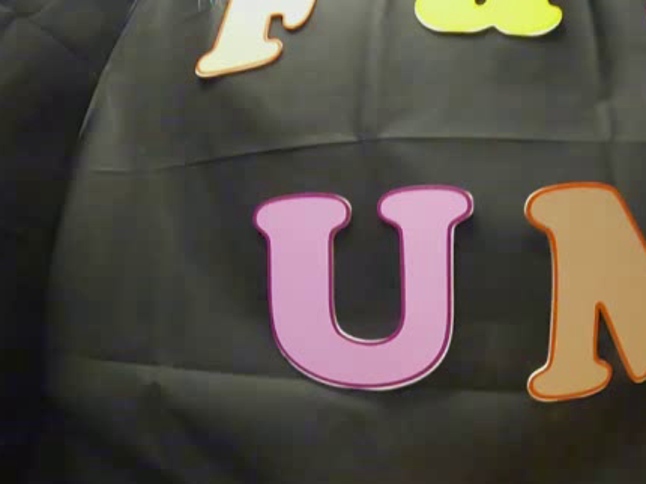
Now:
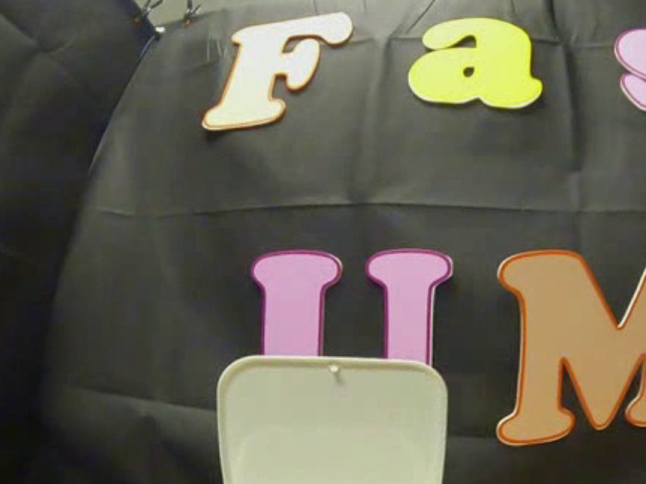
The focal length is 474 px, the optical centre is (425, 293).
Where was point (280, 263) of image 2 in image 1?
[284, 209]
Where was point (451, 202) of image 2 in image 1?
[468, 134]
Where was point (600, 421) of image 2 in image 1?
[639, 373]
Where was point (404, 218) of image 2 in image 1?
[418, 154]
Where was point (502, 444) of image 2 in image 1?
[533, 400]
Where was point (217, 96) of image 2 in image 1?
[209, 43]
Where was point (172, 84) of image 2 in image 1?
[162, 37]
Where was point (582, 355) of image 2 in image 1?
[619, 299]
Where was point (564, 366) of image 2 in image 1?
[600, 311]
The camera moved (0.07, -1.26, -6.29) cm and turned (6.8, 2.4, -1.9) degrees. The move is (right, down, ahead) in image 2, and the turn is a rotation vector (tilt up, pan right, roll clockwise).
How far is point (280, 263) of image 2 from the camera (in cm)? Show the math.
In image 1: (284, 209)
Lens distortion: too large to triangulate
Estimated depth ≈ 71.2 cm
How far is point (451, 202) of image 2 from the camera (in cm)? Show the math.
In image 1: (468, 134)
Lens distortion: too large to triangulate
Estimated depth ≈ 69.0 cm
